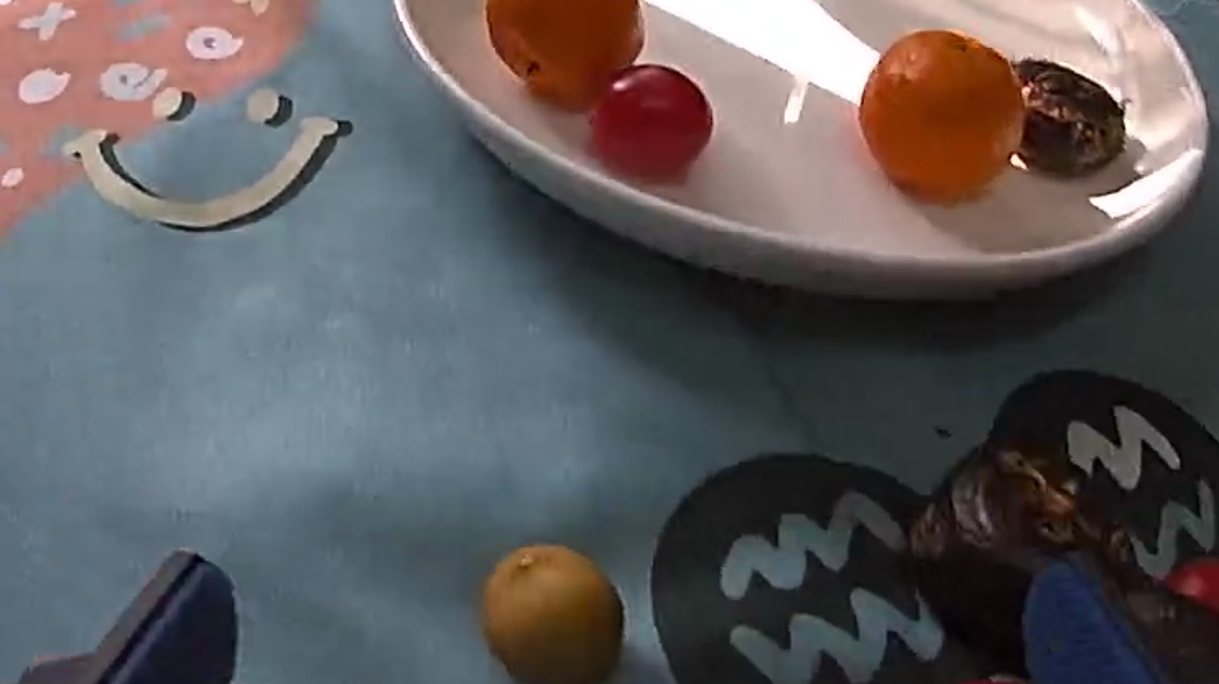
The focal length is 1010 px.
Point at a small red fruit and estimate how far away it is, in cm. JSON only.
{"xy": [648, 122], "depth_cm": 25.1}
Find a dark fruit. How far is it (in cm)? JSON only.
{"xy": [1073, 117], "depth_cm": 27.0}
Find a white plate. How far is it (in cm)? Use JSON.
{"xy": [1122, 7], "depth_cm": 32.3}
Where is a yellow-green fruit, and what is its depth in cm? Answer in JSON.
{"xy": [555, 619], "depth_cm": 16.5}
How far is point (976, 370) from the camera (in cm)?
23.3
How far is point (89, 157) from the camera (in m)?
0.254
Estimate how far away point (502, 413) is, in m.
0.216
